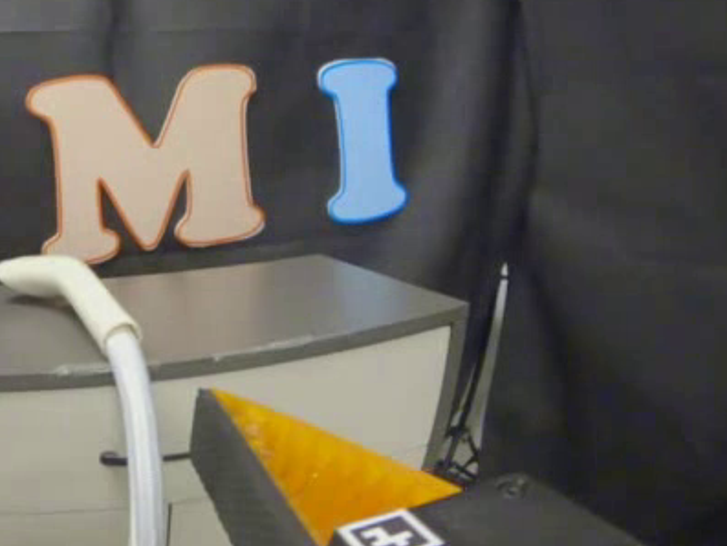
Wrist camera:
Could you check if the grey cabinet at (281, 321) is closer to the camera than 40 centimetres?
no
